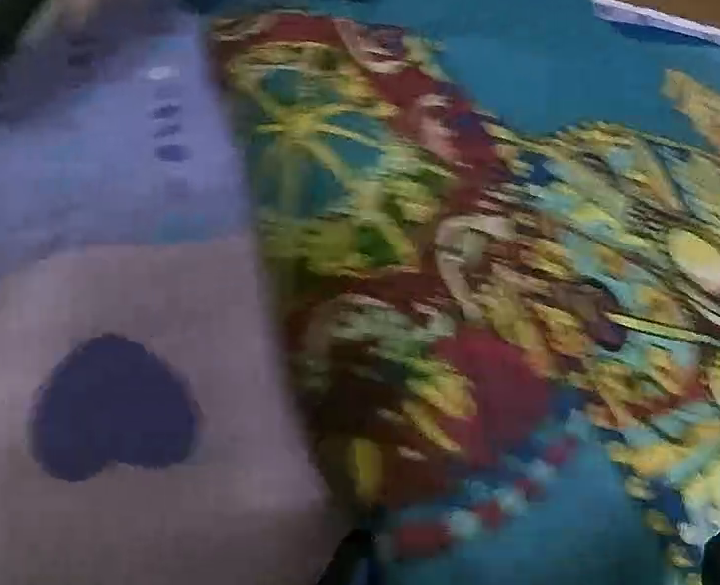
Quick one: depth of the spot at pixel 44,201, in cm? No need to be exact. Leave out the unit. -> 18
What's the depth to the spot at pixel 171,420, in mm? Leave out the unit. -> 133
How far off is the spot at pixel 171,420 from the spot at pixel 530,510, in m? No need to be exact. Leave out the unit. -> 0.08
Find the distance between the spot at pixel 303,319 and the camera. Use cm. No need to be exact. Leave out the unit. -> 15
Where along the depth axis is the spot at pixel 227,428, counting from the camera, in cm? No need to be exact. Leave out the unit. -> 13
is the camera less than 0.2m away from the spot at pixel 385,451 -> Yes.
